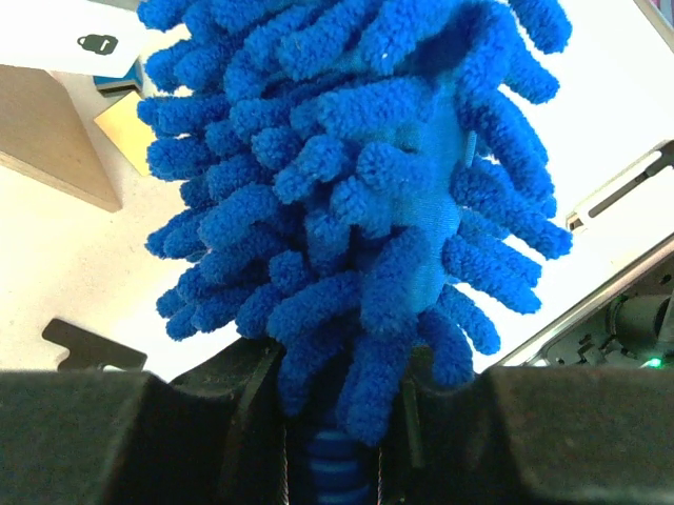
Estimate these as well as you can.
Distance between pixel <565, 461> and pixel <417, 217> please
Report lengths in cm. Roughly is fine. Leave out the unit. 6
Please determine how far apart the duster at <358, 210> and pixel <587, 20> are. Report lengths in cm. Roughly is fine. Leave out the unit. 55
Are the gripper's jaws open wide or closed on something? Closed on something
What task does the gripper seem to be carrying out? It seems to be holding a fluffy duster, perhaps to clean the surface below.
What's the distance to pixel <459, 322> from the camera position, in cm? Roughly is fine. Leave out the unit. 9
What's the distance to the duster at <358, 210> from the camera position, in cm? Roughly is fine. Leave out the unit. 7
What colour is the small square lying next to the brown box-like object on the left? Yellow
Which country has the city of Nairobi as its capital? Kenya
